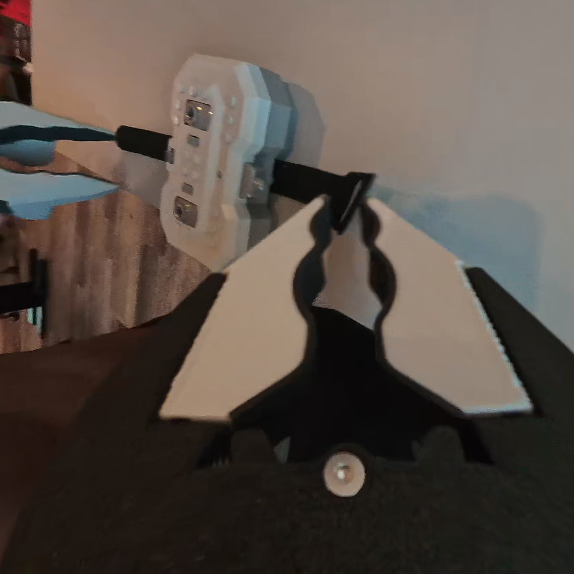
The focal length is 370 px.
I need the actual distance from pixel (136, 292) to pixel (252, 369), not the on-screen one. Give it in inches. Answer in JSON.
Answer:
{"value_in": 80.2}
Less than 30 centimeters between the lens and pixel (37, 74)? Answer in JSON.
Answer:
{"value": false}
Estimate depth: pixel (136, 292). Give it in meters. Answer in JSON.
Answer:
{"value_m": 1.988}
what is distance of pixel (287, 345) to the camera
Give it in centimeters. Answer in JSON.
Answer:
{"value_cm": 7.9}
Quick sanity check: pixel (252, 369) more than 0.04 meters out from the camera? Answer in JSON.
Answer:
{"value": true}
